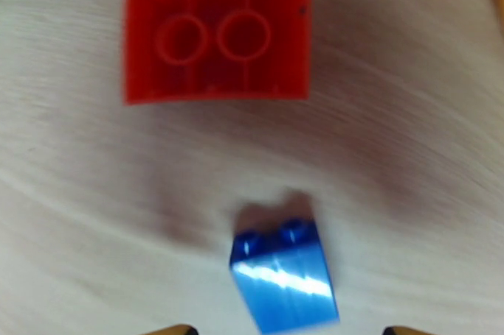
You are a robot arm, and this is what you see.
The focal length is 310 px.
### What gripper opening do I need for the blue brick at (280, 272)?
about 0.031 m

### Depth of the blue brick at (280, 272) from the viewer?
about 0.100 m

